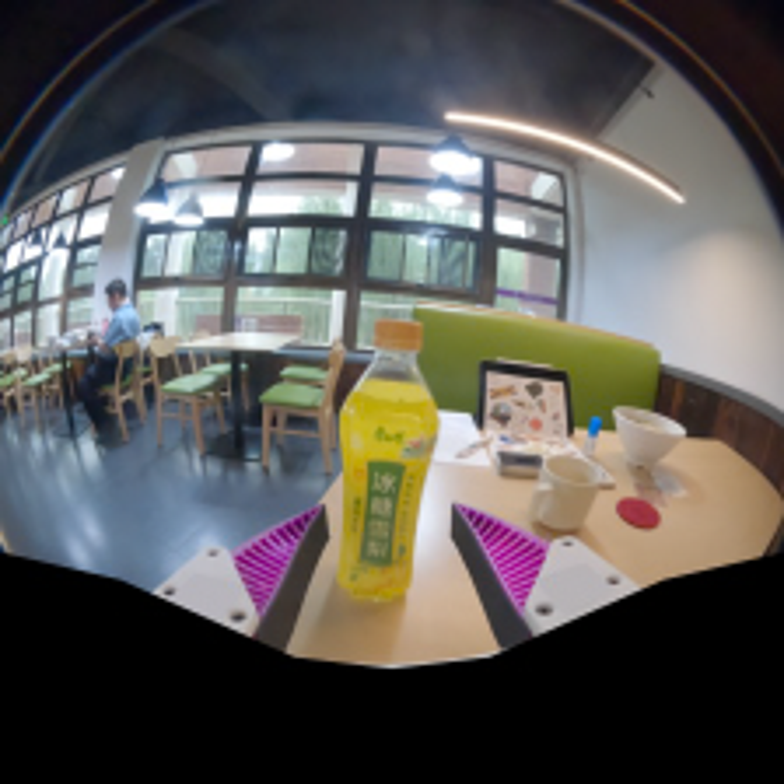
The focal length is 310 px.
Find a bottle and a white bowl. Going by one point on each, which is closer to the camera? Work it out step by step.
Bottle: at (390, 418), depth ≈ 18.2 cm
White bowl: at (645, 435), depth ≈ 43.6 cm
Compare the depths: 18.2 < 43.6
Closer: bottle
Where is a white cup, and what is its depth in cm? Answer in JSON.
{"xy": [565, 495], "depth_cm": 30.1}
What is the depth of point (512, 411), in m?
0.703
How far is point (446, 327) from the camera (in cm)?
127.4
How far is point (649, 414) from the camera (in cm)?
53.8
